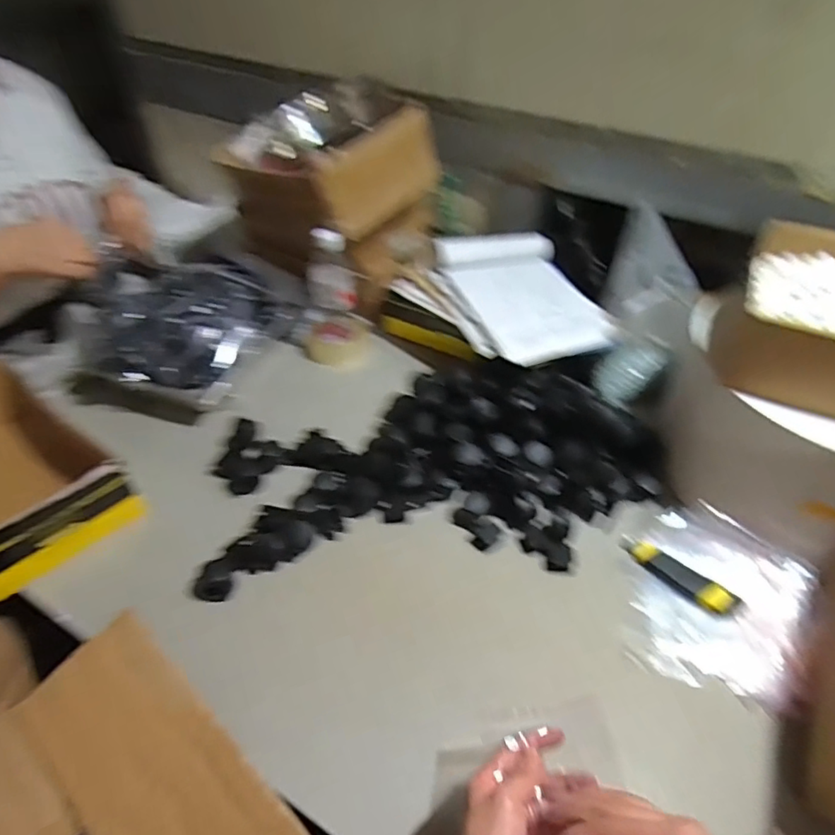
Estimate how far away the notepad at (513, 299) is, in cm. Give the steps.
Endpoints: (433, 241), (611, 344)
Real size ≈ 36.7 cm
Size in the image = √((611 - 433)² + (344 - 241)²) = 206 px
Focal length ≈ 560 px
Distance from the camera = focal length · real size / size in the image = 560 · 36.7 / 206 = 99.8 cm
